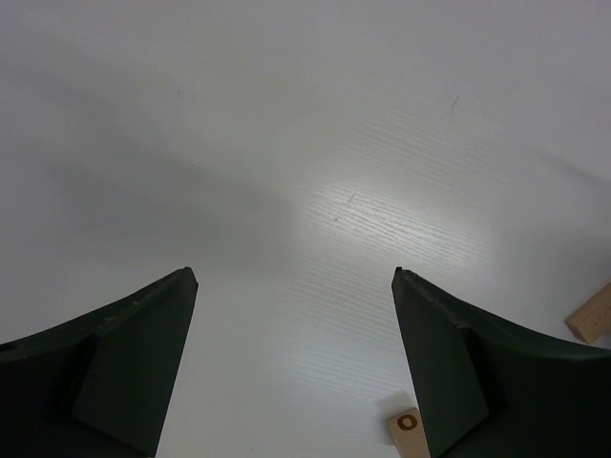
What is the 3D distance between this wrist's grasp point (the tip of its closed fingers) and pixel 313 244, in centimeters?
15.2

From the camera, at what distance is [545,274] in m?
0.334

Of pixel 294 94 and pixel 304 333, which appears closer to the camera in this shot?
pixel 294 94

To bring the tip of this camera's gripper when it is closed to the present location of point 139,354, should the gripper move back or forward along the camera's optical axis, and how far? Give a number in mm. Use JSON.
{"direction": "back", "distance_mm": 48}

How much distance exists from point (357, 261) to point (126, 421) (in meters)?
0.232

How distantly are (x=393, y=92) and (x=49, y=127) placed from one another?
0.255m

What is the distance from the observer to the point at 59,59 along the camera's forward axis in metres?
0.258

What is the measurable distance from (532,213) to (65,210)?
377mm

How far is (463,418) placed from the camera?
8.4cm

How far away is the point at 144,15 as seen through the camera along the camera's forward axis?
0.261 m

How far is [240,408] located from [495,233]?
0.264 meters

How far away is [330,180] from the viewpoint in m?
0.296

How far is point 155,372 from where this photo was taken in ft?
0.364

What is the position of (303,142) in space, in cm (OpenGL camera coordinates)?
(-0.5, 6.7, -28.9)

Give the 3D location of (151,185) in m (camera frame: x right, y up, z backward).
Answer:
(-0.118, 0.033, -0.278)

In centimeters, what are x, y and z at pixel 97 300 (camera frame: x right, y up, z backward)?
(-16.2, -5.4, -28.4)

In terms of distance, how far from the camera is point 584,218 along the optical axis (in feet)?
1.085

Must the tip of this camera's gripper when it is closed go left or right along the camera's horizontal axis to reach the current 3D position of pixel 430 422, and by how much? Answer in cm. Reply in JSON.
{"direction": "right", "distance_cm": 4.2}

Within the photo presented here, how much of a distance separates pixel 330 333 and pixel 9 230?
0.256 metres

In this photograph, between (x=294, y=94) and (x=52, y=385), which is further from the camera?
(x=294, y=94)

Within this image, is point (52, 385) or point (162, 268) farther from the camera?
point (162, 268)

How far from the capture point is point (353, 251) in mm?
306

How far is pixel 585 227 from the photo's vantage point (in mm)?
332

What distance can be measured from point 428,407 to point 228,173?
8.73 inches

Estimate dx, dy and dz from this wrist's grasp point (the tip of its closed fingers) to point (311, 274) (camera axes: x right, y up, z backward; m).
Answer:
(0.009, -0.018, -0.155)

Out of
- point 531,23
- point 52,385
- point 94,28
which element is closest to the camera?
point 52,385

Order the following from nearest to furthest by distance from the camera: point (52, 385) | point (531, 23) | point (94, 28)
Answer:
point (52, 385) → point (94, 28) → point (531, 23)
